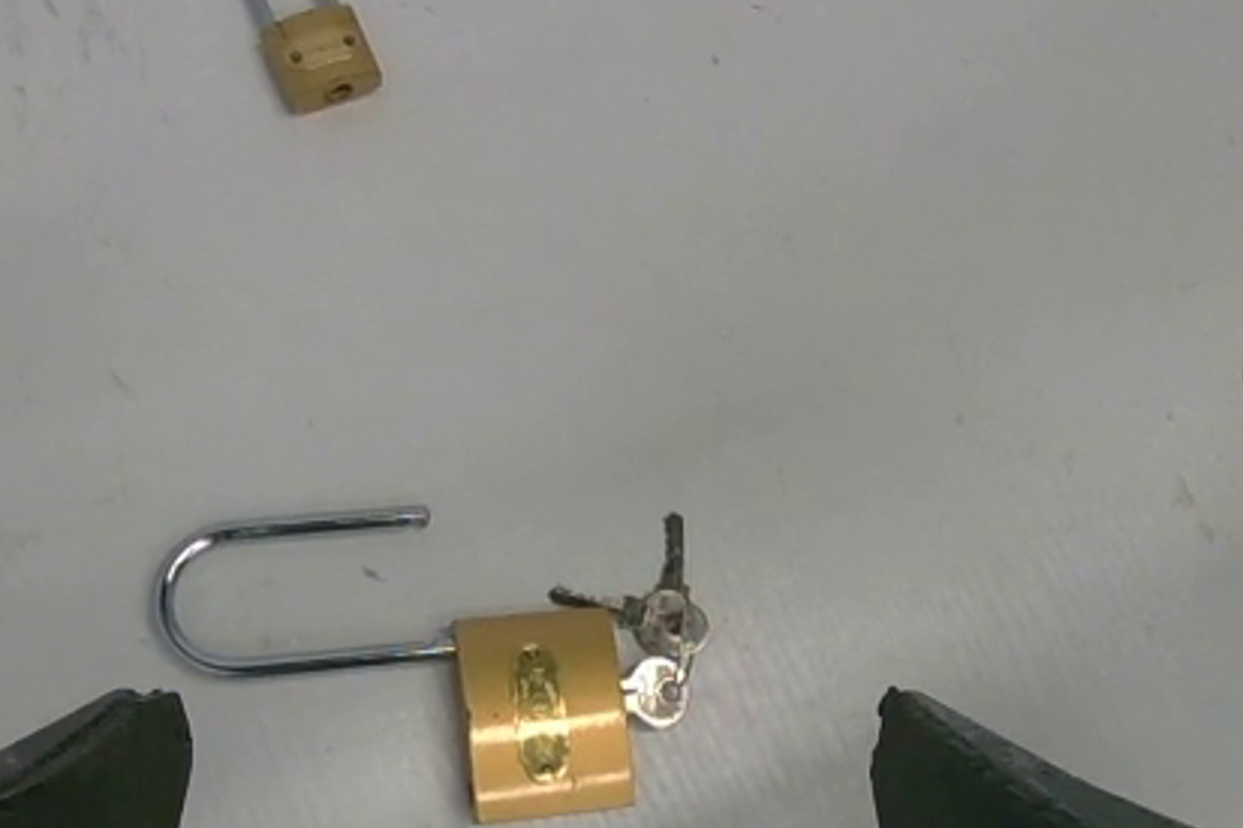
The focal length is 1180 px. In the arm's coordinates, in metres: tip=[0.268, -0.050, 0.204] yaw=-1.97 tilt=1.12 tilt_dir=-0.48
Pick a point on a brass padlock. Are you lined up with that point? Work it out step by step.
Brass padlock: at (323, 64)
Going straight down, the gripper lands at: (424, 794)
Error right in the image ~ -0.037 m
Error up in the image ~ 0.218 m
Image right, in the arm's axes = (cos(yaw), sin(yaw)) = (cos(-1.97), sin(-1.97)) = (-0.389, -0.921)
Image up, in the arm's axes = (-sin(yaw), cos(yaw)) = (0.921, -0.389)
Move = error right * image right + error up * image up = -0.037 * (-0.389, -0.921) + 0.218 * (0.921, -0.389) = (0.215, -0.051) m
Target = tip + move = (0.268, -0.050) + (0.215, -0.051) = (0.483, -0.101) m
Distance to move = sqrt(0.215**2 + (-0.051)**2) = 0.221 m
Lined up (within 0.02 m)? 0.221 >= 0.02, so no
